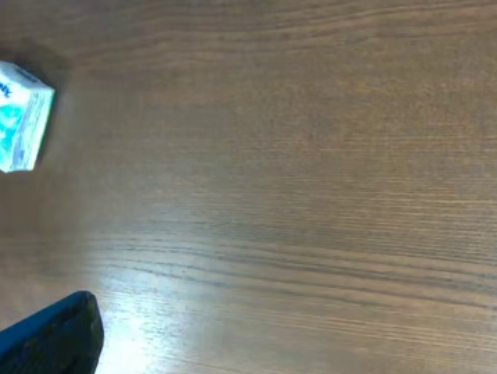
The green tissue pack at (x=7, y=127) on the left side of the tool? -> Yes
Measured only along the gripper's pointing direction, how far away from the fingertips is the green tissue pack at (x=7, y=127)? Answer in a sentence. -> The forward distance from the fingertips along the approach axis to the green tissue pack at (x=7, y=127) is 0.249 m.
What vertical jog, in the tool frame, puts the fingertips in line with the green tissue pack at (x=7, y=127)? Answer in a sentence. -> The up/down move of the end effector in its own frame that lines it up with the green tissue pack at (x=7, y=127) is 0.054 m down.
